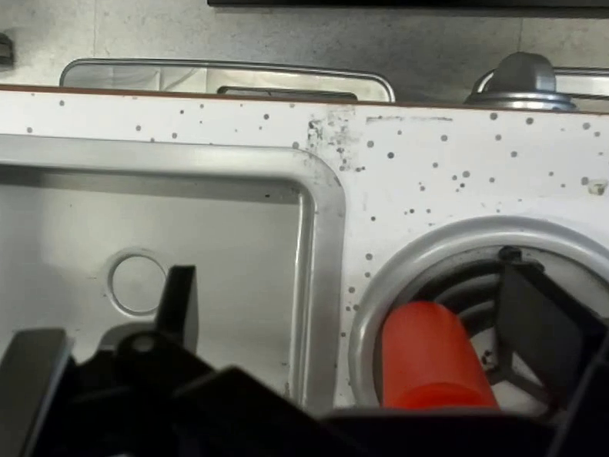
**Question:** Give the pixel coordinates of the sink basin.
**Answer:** 59,250

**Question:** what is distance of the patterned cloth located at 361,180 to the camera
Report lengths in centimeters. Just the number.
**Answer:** Not in this picture

